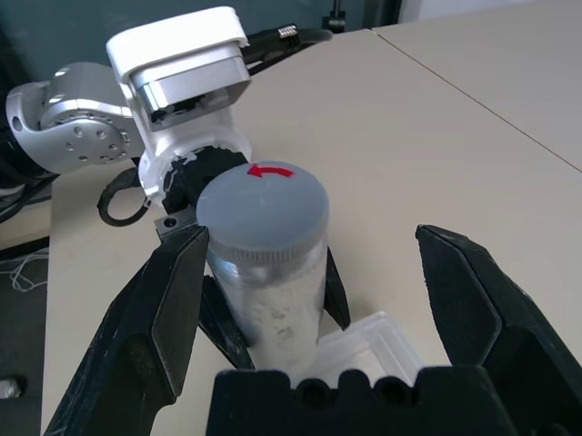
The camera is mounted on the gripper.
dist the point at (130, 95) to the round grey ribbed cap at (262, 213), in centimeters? 7.2
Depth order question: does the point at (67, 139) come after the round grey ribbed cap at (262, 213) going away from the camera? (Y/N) Y.
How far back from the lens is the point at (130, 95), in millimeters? 139
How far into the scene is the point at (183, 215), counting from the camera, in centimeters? 16.6
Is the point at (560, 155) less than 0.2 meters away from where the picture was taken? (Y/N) N.
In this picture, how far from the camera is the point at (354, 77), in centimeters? 61.4
